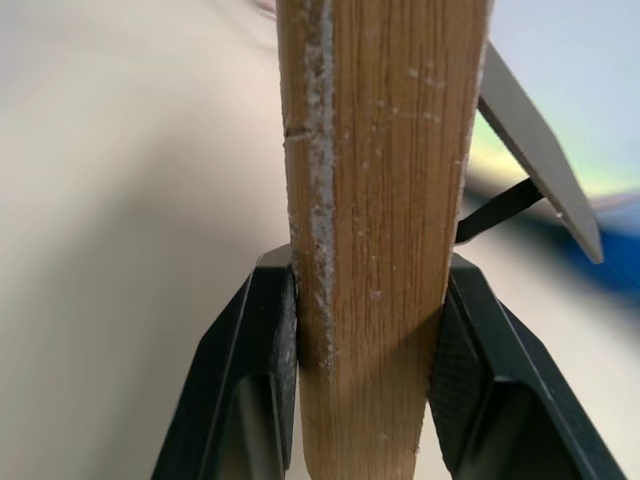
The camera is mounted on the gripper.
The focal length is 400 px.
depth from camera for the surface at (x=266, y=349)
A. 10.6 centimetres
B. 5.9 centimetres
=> B
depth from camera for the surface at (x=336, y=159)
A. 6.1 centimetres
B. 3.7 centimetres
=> A
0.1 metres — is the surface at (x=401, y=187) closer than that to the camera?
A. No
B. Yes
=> B
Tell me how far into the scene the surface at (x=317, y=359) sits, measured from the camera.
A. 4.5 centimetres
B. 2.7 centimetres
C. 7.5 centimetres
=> C
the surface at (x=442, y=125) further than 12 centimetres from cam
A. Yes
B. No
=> B
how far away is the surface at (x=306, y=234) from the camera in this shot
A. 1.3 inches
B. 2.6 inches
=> B
